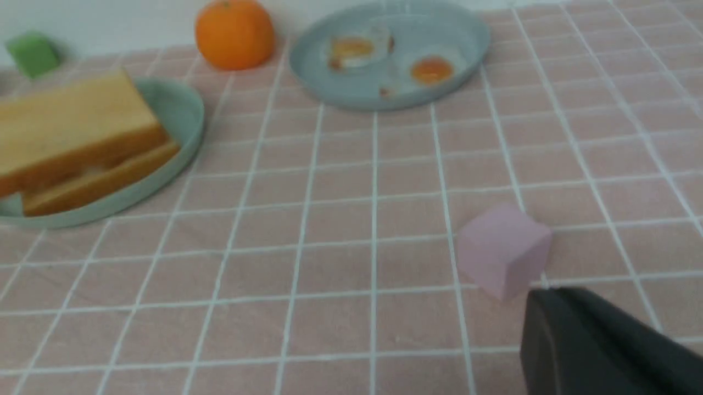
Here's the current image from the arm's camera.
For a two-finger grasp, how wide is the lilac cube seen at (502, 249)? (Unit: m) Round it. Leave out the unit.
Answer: 0.05
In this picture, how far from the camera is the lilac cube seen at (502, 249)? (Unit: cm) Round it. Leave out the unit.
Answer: 26
